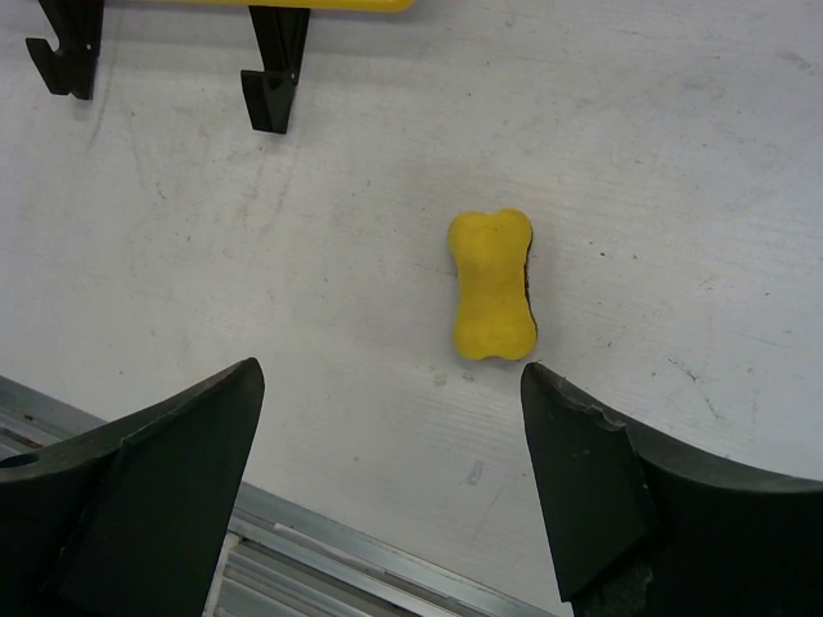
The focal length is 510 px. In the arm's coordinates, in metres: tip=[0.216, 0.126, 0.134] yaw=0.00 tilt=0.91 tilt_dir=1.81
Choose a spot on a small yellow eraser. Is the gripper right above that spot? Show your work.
Small yellow eraser: pixel (490, 244)
Where the gripper would land: (459, 347)
Gap right in the image ~ 0.015 m
Gap up in the image ~ 0.050 m
Image right, in the arm's axes = (cos(yaw), sin(yaw)) = (cos(0.00), sin(0.00)) = (1.000, 0.000)
Image up, in the arm's axes = (-sin(yaw), cos(yaw)) = (0.000, 1.000)
Move = gap right * image right + gap up * image up = 0.015 * (1.000, 0.000) + 0.050 * (0.000, 1.000) = (0.015, 0.050) m
Target = tip + move = (0.216, 0.126) + (0.015, 0.050) = (0.231, 0.176) m
Length of the move = sqrt(0.015**2 + 0.050**2) = 0.052 m
Lined up (within 0.02 m)? 0.052 >= 0.02, so no
